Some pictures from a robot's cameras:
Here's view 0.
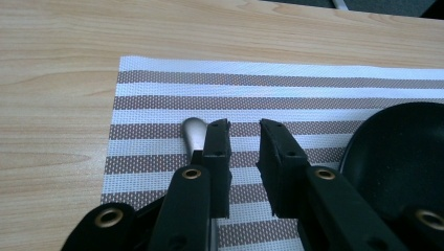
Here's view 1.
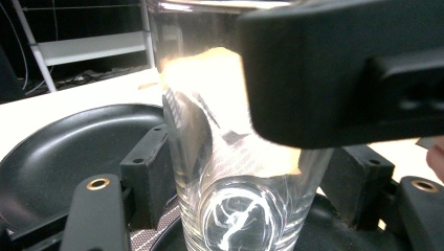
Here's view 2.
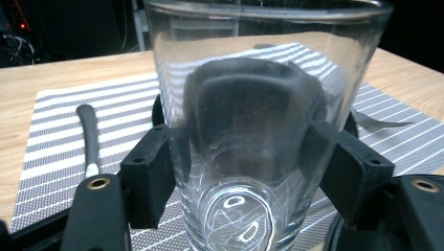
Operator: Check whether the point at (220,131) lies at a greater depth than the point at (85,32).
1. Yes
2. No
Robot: 2. No
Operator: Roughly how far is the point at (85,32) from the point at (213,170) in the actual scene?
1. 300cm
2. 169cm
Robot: 2. 169cm
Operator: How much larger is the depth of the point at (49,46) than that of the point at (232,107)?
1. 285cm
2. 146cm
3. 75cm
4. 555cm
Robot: 2. 146cm
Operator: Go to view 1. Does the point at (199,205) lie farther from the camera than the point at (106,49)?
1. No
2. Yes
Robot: 1. No
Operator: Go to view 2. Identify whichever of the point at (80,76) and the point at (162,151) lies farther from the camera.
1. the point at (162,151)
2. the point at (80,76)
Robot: 2. the point at (80,76)
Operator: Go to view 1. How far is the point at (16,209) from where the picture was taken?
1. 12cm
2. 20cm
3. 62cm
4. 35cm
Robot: 2. 20cm
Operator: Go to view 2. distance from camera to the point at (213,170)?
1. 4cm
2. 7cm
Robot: 2. 7cm
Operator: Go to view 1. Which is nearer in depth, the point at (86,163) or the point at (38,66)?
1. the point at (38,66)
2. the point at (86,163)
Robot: 2. the point at (86,163)
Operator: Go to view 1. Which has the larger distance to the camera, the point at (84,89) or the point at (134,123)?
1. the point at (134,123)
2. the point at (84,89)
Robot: 2. the point at (84,89)
